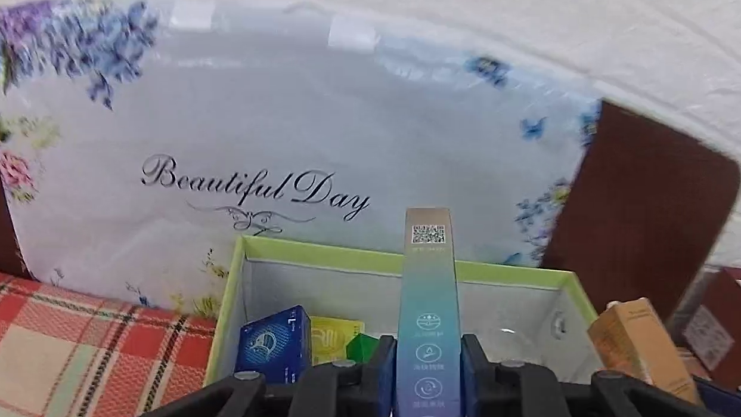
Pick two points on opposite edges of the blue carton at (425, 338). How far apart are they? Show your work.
Actual size ≈ 1.9 cm
Endpoints: (397, 338), (459, 338)
Size in the image = 459 - 397 = 62 px
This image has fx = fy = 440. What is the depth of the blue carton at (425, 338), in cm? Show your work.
Depth = focal length * actual size / size in the image = 440 * 1.9 / 62 = 13.5 cm
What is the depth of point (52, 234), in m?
0.279
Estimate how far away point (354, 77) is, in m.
0.266
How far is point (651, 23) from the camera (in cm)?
29.1
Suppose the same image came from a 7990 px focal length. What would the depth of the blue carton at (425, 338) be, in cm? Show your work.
Depth = focal length * actual size / size in the image = 7990 * 1.9 / 62 = 244.9 cm
